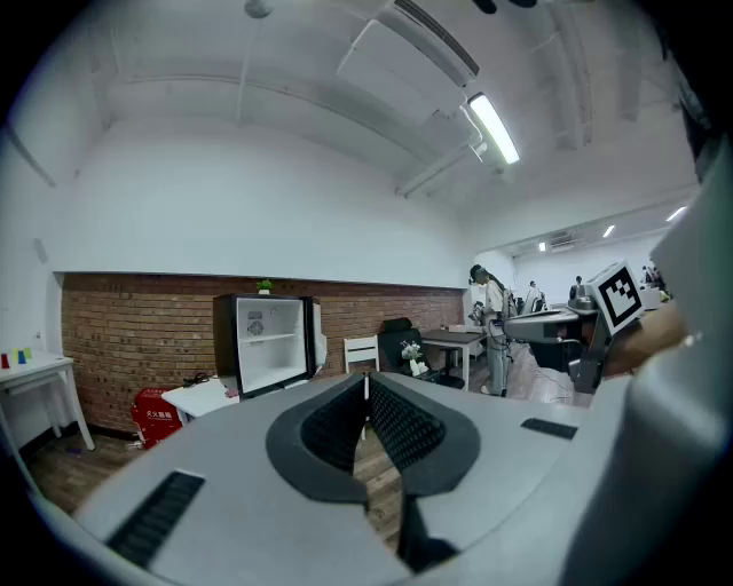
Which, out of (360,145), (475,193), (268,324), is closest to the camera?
(268,324)

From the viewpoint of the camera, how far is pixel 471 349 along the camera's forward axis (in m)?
2.801

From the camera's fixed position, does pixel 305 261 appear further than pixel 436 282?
No

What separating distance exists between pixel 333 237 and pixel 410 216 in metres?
1.336

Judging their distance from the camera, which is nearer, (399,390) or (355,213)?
(399,390)

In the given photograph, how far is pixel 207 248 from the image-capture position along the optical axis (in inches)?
39.55

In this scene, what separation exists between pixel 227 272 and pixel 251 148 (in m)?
1.264

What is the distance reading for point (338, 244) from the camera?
5.390ft

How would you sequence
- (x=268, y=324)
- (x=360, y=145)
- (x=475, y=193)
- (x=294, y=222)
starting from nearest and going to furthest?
(x=268, y=324) < (x=294, y=222) < (x=360, y=145) < (x=475, y=193)

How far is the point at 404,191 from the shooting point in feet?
7.601

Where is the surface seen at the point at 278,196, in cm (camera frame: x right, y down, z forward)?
(-77.7, -84.8, 135.0)

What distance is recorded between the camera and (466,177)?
2397 mm

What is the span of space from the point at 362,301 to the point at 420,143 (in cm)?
214.2

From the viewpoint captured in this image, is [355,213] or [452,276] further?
[452,276]

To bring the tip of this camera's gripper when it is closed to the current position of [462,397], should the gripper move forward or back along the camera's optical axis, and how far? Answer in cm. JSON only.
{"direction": "back", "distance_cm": 4.6}

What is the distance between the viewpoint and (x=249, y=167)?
1201mm

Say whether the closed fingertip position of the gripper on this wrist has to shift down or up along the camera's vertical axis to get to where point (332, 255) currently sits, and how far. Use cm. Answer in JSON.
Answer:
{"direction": "up", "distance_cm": 37.9}

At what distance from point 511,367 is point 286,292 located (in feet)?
10.696

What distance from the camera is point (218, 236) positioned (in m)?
1.052

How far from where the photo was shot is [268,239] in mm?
1278

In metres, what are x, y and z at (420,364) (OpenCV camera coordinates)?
(0.548, 0.735, 1.583)

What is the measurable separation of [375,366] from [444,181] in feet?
9.997

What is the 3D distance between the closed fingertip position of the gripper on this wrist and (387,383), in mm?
21

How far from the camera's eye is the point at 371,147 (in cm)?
180.5

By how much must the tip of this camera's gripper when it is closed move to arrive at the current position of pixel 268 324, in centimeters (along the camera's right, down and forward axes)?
(-58.6, 15.2, 83.6)

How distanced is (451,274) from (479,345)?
1.523m

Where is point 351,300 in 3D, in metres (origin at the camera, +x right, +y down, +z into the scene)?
(-0.149, 0.106, 1.794)
